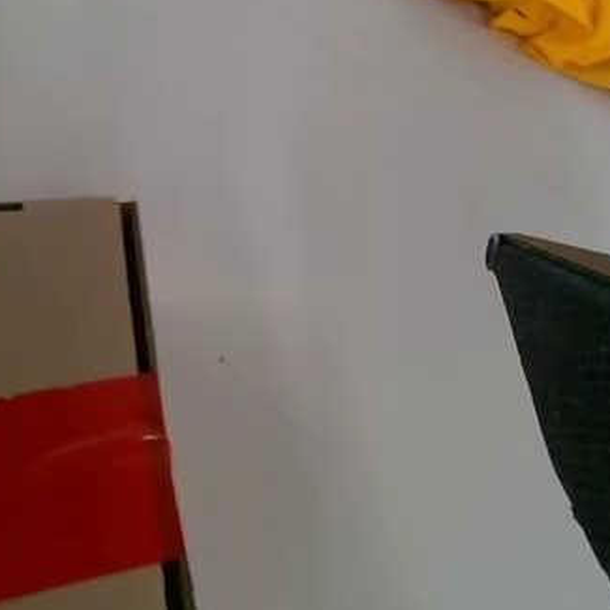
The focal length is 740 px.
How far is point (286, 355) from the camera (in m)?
0.261
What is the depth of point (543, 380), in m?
0.089
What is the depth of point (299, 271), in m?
0.285
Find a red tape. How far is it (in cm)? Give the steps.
Position in the image: (70, 500)
Edge pixels: (46, 392), (71, 581)
Size in the image = √((71 - 46)² + (581 - 392)²) = 191 px
Real size ≈ 4.3 cm
Distance = focal length · real size / size in the image = 740 · 4.3 / 191 = 16.7 cm
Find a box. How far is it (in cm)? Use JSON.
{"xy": [77, 252], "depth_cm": 21.2}
